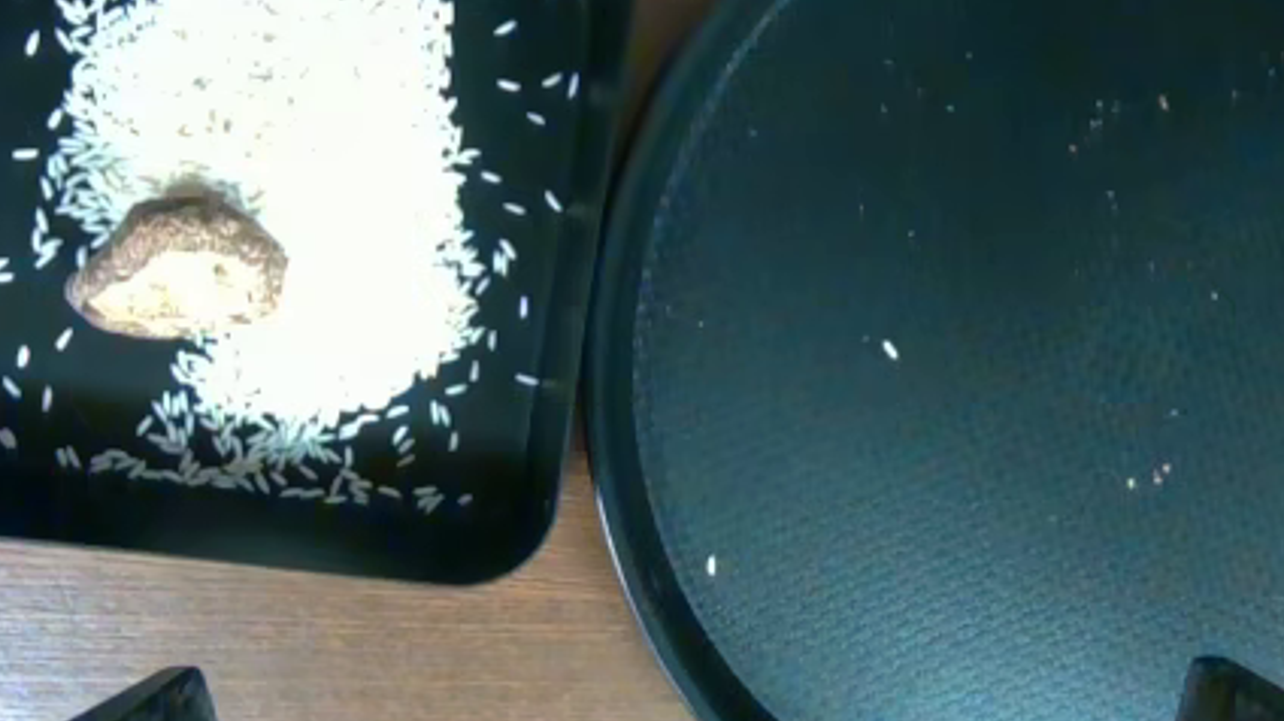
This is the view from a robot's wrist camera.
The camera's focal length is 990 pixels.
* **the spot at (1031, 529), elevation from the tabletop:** 0.0 inches
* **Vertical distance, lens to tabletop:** 12.1 inches
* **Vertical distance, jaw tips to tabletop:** 8.5 inches
